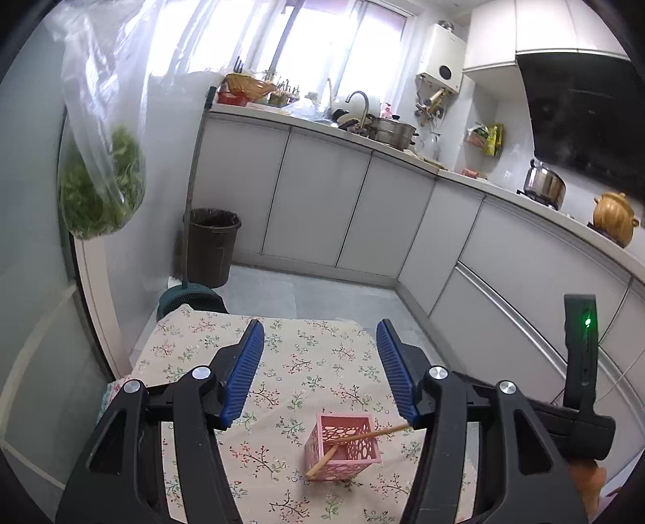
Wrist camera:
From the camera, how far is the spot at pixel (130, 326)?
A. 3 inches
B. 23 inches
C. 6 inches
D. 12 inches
B
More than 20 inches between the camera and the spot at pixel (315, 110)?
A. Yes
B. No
A
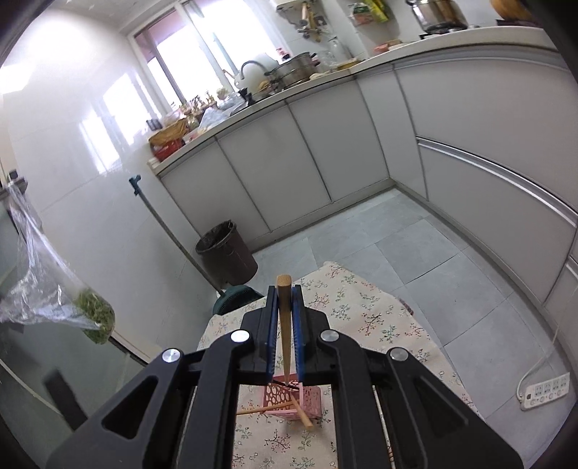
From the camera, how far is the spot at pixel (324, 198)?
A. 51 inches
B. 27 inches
A
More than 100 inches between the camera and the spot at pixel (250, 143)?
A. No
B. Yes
A
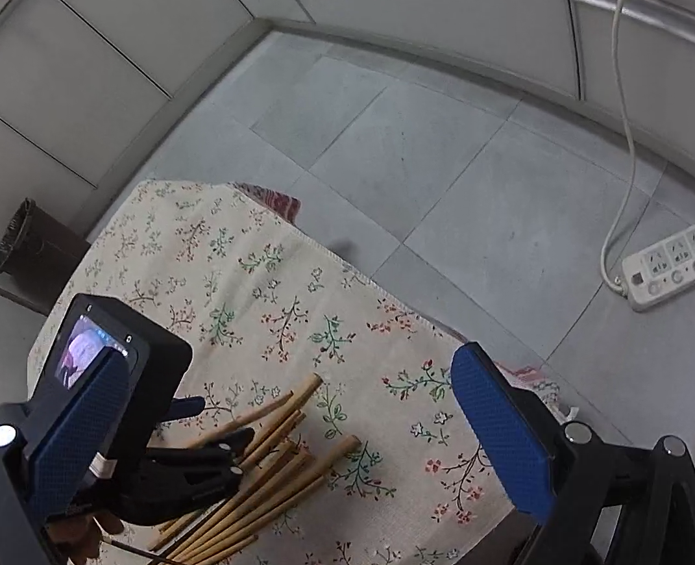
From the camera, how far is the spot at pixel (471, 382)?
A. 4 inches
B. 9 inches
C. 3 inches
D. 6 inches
A
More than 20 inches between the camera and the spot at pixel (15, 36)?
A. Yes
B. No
A
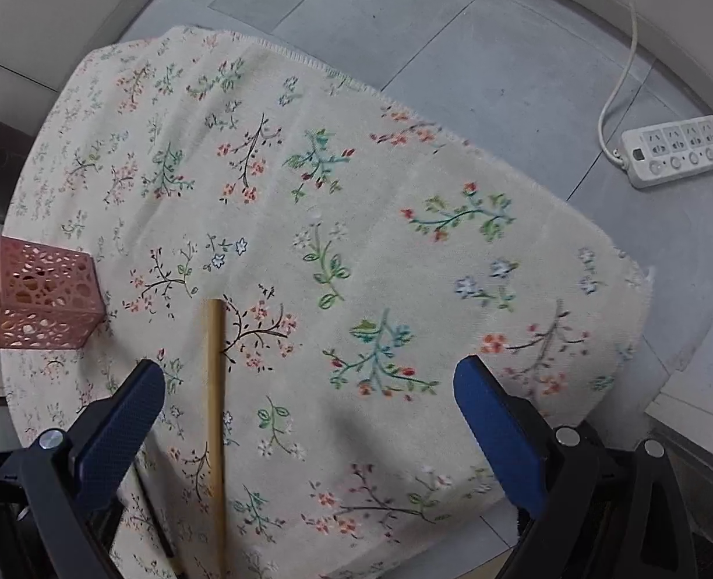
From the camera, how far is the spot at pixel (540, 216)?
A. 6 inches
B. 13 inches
A
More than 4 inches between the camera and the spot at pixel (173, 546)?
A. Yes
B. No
A
